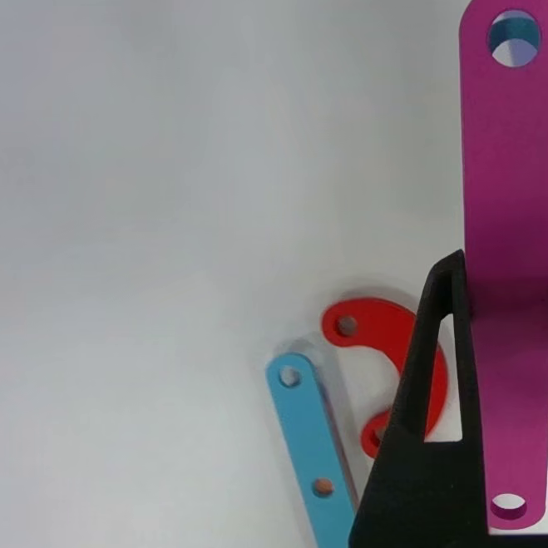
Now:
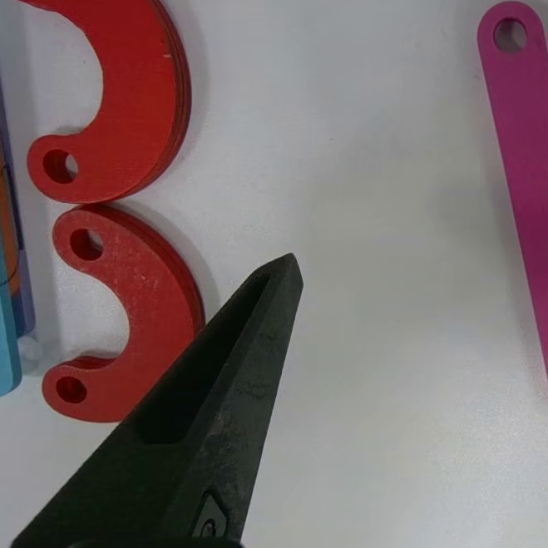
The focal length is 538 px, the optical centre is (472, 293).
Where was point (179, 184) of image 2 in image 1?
[451, 422]
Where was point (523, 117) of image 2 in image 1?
out of view
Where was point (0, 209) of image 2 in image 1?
[347, 478]
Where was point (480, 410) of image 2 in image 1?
out of view
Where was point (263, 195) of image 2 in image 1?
hidden
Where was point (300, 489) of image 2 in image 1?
out of view
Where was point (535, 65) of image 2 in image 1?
out of view
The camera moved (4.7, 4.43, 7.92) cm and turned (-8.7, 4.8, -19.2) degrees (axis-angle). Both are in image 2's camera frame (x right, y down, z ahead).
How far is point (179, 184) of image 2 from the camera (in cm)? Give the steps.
In image 1: (451, 422)
Lens distortion: small
Without the rotation = (451, 422) rotated by (8.7, -4.8, 19.2) degrees = (380, 319)
Parallax in x = 380 - 179 = 201 px
Pixels from centre = 380 - 472 = -92 px
Depth = (focal length * move right - pixels from centre * move ahead) / parallax = (538 * 4.7 - (-92) * 7.92) / 201 = (2528.6 - (-728.64)) / 201 = 3257.24 / 201 = 16.2 cm
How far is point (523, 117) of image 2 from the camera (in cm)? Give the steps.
In image 1: out of view, so can't triangulate
Depth by eye ≈ 14.9 cm
